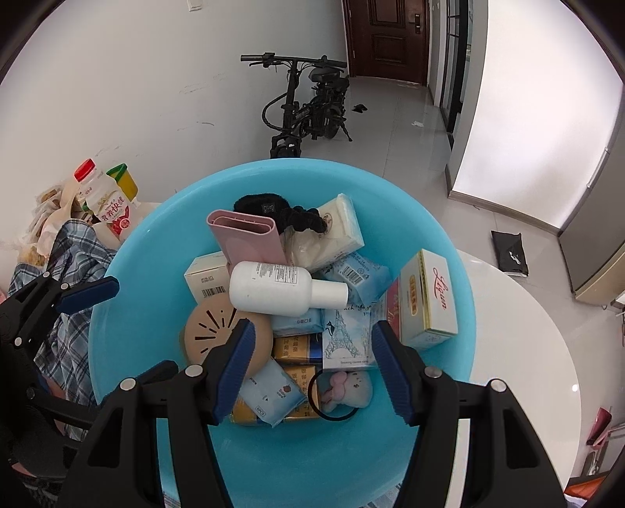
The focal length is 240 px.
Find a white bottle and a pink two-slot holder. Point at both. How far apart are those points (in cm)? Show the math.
White bottle: at (278, 290), depth: about 16.9 cm
Pink two-slot holder: at (246, 237), depth: about 17.6 cm
Gap across the image: about 4.6 cm
Depth gap = 17.6 - 16.9 = 0.7 cm
Distance = sqrt(gap across the image^2 + depth gap^2) = sqrt(4.6^2 + 0.7^2) = 4.7 cm
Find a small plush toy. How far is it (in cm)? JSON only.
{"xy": [352, 389], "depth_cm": 17.9}
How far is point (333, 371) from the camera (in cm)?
19.7
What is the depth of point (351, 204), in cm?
21.5
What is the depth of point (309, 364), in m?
0.211
